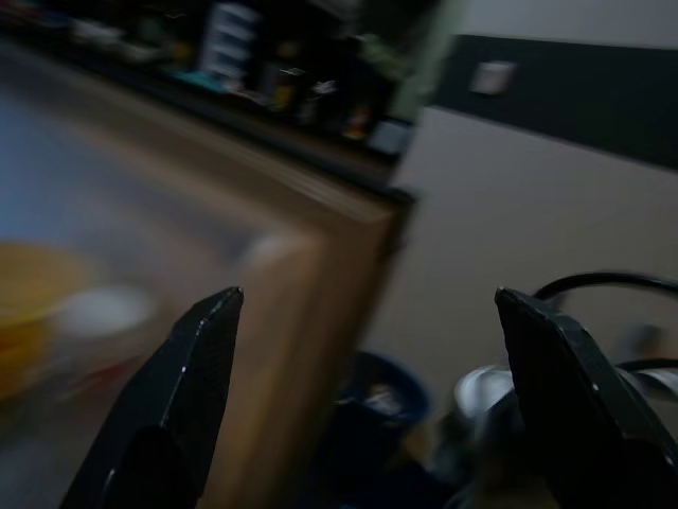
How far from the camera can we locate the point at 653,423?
0.219ft

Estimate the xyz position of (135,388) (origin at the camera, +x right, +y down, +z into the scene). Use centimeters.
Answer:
(-3.5, 2.3, 7.2)

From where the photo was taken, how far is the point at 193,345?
8.0cm

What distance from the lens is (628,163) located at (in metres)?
0.824

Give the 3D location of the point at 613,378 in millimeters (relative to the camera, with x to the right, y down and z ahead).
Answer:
(47, 22, 74)

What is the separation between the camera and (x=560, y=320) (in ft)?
0.282

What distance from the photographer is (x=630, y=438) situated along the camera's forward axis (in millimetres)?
65

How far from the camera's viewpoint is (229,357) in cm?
10.1

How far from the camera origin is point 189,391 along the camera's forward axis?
74mm

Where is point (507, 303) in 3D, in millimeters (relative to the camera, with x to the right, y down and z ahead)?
(39, 12, 103)

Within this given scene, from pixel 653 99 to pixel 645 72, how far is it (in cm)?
5.5

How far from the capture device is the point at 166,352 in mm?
79

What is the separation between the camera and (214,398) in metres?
0.087
